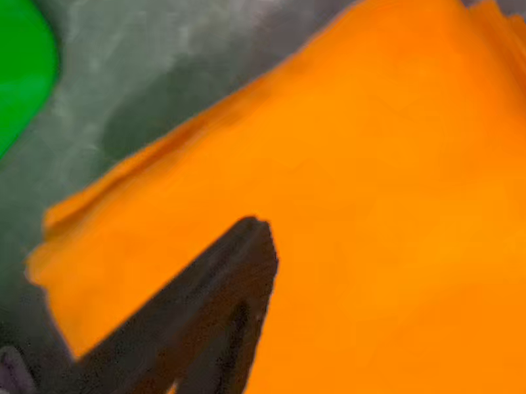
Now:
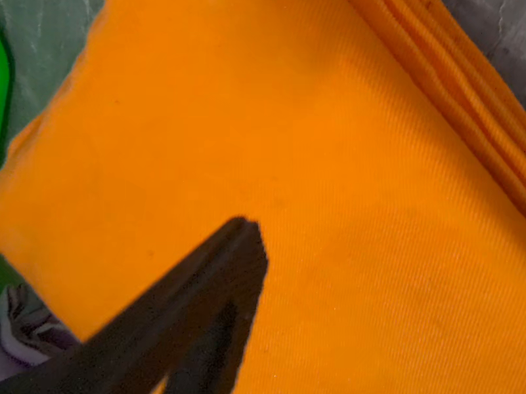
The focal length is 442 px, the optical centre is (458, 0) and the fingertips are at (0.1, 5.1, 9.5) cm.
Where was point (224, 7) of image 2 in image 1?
[430, 78]
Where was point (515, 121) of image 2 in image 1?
out of view
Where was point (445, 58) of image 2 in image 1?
out of view
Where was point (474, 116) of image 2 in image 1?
out of view
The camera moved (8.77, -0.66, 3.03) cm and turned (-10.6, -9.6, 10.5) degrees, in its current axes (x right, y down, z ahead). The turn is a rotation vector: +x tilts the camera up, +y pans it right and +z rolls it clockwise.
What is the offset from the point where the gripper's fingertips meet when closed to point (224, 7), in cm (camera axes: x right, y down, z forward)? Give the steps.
In image 1: (430, 78)
Lens distortion: small
Without the rotation = (430, 78) rotated by (10.6, 9.6, -10.5) degrees = (511, -7)
Parallax in x = 511 - 224 = 287 px
Pixels from centre = 511 - 458 = 53 px
Depth = (focal length * move right - pixels from centre * move ahead) / parallax = (442 * 8.77 - 53 * 3.03) / 287 = (3876.34 - 160.59) / 287 = 3715.75 / 287 = 12.9 cm
Right of the camera = (x - centre x) * depth / focal length = (224 - 458) * 12.9 / 442 = -6.8 cm
Down from the camera = (y - centre y) * depth / focal length = (7 - 0) * 12.9 / 442 = 0.2 cm
From the fingertips = (right, down, depth) - fingertips = (-6.8, 0.2, 12.9) - (0.1, 5.1, 9.5) = (-6.9, -4.9, 3.4) cm
Would closing now pinch that exact spot? no
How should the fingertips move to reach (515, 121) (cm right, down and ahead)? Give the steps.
In image 1: out of view, so can't triangulate
Depth by eye ~ 14.1 cm
Right of the camera ~ 1.8 cm
Down from the camera ~ 3.6 cm
From the fingertips = (right, down, depth) - fingertips = (1.8, 3.6, 14.1) - (0.1, 5.1, 9.5) = (1.7, -1.5, 4.6) cm
Would closing now pinch that exact spot? no
